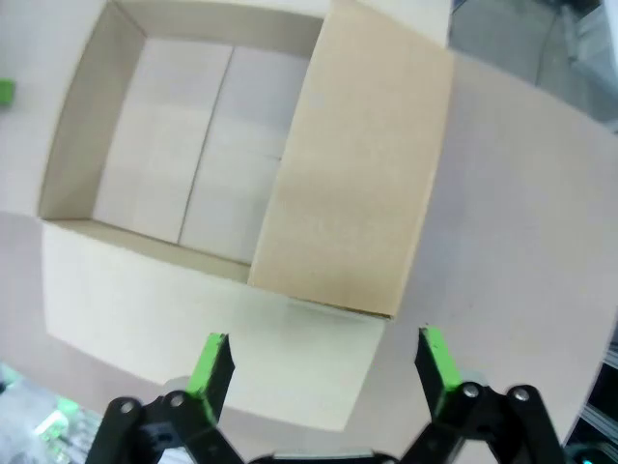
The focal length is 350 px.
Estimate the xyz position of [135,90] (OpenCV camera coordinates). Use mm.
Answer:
(-215, -185, 362)

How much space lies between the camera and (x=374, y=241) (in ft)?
0.848

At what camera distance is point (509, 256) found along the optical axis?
378 mm

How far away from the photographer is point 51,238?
0.280 metres

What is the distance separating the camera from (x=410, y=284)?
0.380 meters

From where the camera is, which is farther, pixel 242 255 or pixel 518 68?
pixel 518 68

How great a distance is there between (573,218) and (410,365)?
29.5 cm

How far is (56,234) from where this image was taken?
278mm

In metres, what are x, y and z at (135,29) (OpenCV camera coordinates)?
(-0.209, -0.253, 0.324)

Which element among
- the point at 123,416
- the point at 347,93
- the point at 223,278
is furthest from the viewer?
the point at 223,278

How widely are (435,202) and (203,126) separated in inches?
10.85

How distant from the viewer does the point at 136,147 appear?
1.202 ft

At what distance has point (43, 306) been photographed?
38.2cm

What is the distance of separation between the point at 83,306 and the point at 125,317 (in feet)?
0.175

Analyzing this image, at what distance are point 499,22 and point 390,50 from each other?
1304 millimetres

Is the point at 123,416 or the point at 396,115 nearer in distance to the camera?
the point at 123,416

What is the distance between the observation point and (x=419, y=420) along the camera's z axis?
39.3cm

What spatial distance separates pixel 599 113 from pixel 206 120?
5.375 feet

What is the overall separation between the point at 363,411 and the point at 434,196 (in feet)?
0.886

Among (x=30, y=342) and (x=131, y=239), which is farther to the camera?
(x=30, y=342)

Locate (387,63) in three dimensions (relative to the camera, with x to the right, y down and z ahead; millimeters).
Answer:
(59, -138, 242)

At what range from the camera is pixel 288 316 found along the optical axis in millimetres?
282

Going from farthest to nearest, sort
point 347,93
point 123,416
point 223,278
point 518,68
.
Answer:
1. point 518,68
2. point 223,278
3. point 347,93
4. point 123,416
